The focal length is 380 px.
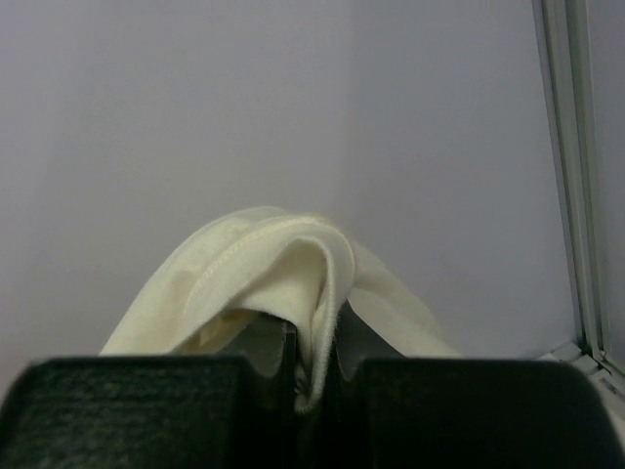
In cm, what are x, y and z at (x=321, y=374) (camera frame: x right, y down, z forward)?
(0.1, 2.7, 7.6)

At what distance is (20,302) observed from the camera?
376 mm

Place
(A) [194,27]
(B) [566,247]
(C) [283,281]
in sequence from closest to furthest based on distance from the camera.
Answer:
(C) [283,281], (A) [194,27], (B) [566,247]

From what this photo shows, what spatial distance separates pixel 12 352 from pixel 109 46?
1.070 feet

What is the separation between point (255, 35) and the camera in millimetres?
326

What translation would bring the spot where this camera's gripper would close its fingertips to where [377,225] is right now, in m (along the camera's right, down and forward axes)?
(0.070, -0.034, 0.282)

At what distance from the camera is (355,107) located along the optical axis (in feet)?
1.218

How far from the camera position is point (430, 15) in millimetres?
351

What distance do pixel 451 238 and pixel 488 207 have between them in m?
0.057

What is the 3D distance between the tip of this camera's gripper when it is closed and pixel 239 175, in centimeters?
25.0

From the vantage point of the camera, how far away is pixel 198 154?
357mm

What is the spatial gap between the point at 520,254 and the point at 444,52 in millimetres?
280

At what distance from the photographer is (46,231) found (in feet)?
1.160

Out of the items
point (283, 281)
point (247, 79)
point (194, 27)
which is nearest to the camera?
point (283, 281)

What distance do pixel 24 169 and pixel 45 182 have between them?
0.018 metres

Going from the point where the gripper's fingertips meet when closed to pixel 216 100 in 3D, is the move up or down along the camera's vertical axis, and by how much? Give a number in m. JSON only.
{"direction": "up", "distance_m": 0.143}

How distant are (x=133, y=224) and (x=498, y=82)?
15.57 inches

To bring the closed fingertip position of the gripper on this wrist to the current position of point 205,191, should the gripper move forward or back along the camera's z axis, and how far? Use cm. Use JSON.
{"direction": "forward", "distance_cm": 22.4}

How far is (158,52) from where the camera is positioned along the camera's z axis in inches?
12.40

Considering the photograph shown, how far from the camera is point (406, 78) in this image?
0.370 metres

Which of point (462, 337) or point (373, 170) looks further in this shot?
point (462, 337)

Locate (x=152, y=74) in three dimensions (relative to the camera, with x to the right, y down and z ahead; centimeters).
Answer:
(-13.9, -13.9, 32.1)

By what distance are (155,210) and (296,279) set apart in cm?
32.1

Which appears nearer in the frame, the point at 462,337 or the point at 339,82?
the point at 339,82

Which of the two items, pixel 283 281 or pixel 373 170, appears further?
pixel 373 170

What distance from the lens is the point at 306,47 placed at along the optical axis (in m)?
0.339

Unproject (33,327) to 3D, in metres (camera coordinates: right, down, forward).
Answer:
(-0.292, 0.092, 0.390)
